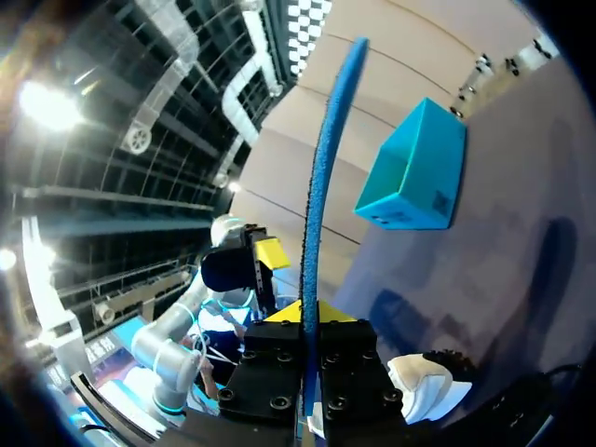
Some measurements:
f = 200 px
Q: Depth of the point at (369,135) from the viewer? I need it in meters. Format: JSON
A: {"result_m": 1.82}
Q: Who's closer to the camera, the point at (244,176) or the point at (214,184)? Format: JSON
A: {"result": "point at (244,176)"}
Q: If you stretched a string from the point at (244,176) straight to the point at (214,184), how long would it be? I need it in meters. Format: JSON
A: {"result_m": 4.13}
Q: What's the camera depth reading for the point at (424,346)? I need it in meters. Format: JSON
A: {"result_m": 0.25}
Q: I'd like the distance from the camera to the point at (332,200). I need it in meters. Format: JSON
A: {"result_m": 1.86}
Q: Between the point at (196,169) and the point at (371,372), which is at greater depth? Format: JSON
A: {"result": "point at (196,169)"}
